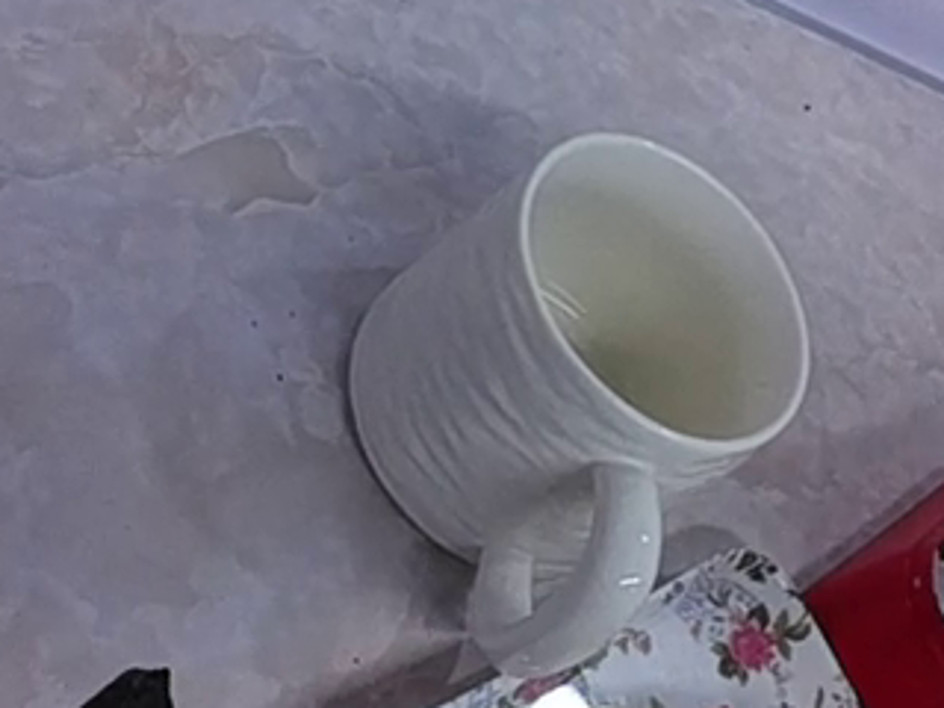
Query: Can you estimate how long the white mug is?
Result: 12.1 cm
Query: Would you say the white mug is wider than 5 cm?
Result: yep
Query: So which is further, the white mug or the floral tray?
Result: the floral tray
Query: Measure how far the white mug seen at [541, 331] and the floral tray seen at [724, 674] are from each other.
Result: 14.4 cm
